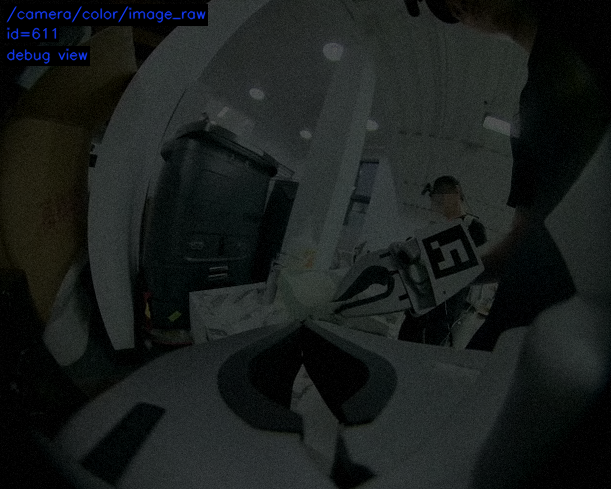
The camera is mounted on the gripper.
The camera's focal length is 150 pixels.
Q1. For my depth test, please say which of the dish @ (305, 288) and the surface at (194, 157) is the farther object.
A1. the surface at (194, 157)

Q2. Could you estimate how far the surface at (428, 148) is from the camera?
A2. roughly 1.71 meters

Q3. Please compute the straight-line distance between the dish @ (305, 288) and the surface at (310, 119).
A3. roughly 6.11 meters

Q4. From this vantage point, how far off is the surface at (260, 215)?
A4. roughly 0.79 meters

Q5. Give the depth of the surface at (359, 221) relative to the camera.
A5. roughly 5.80 meters

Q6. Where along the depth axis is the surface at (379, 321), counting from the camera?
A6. roughly 0.43 meters

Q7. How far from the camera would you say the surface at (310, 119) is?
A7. roughly 4.31 meters

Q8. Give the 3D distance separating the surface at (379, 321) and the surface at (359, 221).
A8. roughly 5.85 meters

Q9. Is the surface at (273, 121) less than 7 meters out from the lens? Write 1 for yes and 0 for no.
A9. 1

